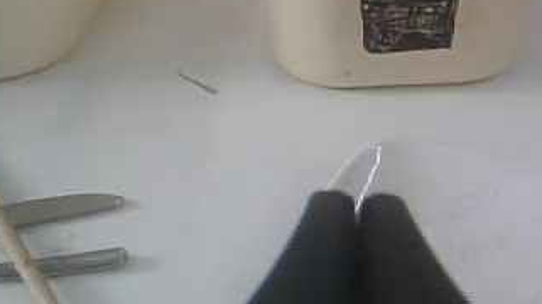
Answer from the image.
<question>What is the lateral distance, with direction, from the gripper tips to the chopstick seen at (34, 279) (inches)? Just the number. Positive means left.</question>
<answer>5</answer>
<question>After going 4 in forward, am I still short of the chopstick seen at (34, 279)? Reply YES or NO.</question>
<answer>YES.</answer>
